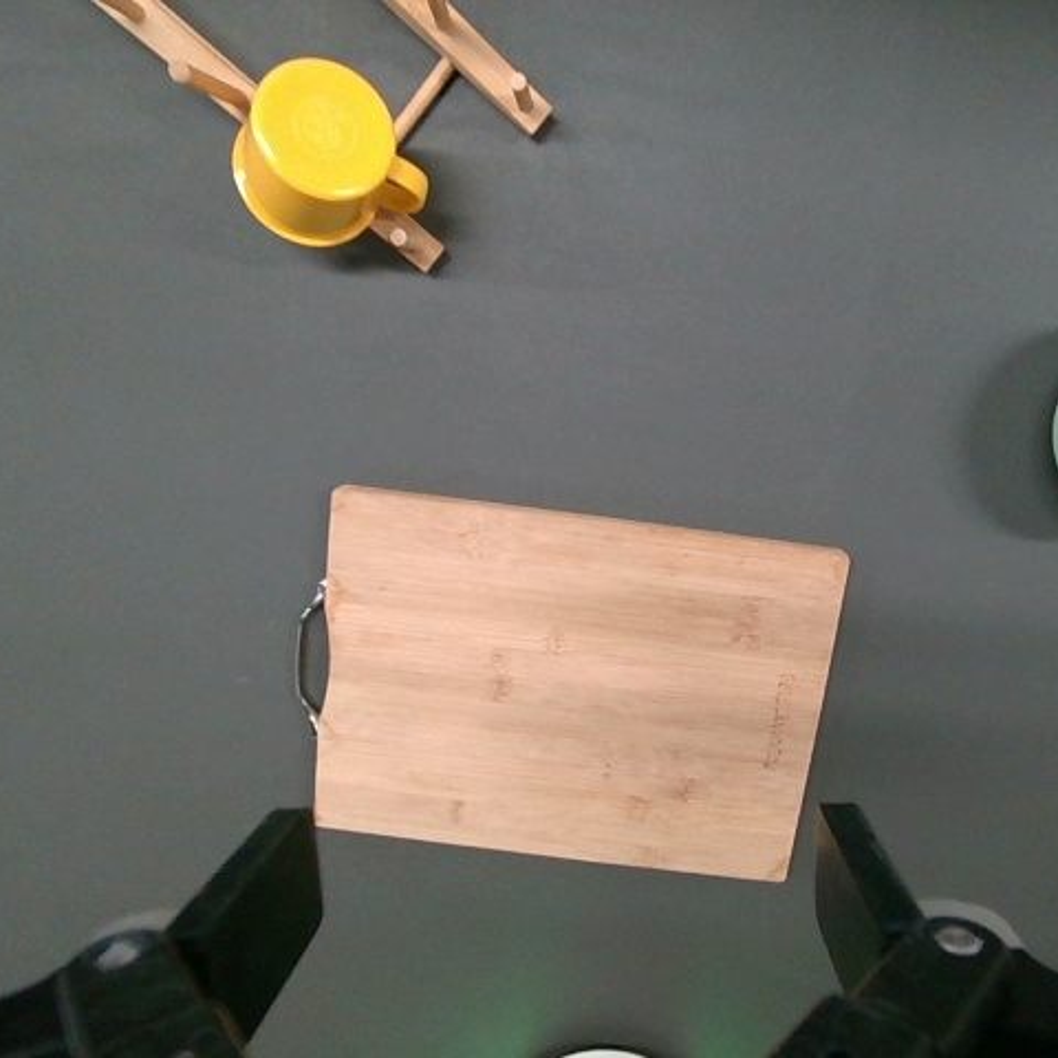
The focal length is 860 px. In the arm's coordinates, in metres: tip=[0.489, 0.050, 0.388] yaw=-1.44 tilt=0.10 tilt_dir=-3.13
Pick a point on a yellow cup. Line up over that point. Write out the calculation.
Yellow cup: pixel (318, 150)
Going straight down, the gripper lands at: (614, 523)
Gap right in the picture ≈ -0.136 m
Gap up in the picture ≈ 0.200 m
Picture right, in the arm's axes = (cos(yaw), sin(yaw)) = (cos(-1.44), sin(-1.44)) = (0.130, -0.991)
Picture up, in the arm's axes = (-sin(yaw), cos(yaw)) = (0.991, 0.130)
Move = gap right × picture right + gap up × picture up = -0.136 × (0.130, -0.991) + 0.200 × (0.991, 0.130) = (0.181, 0.161) m
Target = tip + move = (0.489, 0.050) + (0.181, 0.161) = (0.670, 0.211) m
Distance to move = √(0.181² + 0.161²) = 0.242 m
Lined up before moving (within 0.02 m)? 0.242 ≥ 0.02, so no
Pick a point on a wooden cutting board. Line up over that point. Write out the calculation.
Wooden cutting board: pixel (574, 684)
Going straight down, the gripper lands at: (614, 523)
Gap right in the picture ≈ -0.029 m
Gap up in the picture ≈ -0.106 m
Picture right, in the arm's axes = (cos(yaw), sin(yaw)) = (cos(-1.44), sin(-1.44)) = (0.130, -0.991)
Picture up, in the arm's axes = (-sin(yaw), cos(yaw)) = (0.991, 0.130)
Move = gap right × picture right + gap up × picture up = -0.029 × (0.130, -0.991) + (-0.106) × (0.991, 0.130) = (-0.109, 0.015) m
Target = tip + move = (0.489, 0.050) + (-0.109, 0.015) = (0.380, 0.065) m
Distance to move = √((-0.109)² + 0.015²) = 0.110 m
Lined up before moving (within 0.02 m)? 0.110 ≥ 0.02, so no
